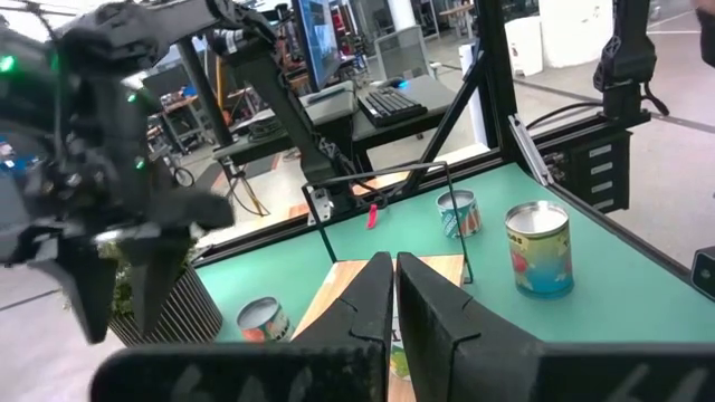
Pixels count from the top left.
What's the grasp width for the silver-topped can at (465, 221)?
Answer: My estimate is 5.5 cm.
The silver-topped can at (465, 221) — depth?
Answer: Somewhere near 57.6 cm.
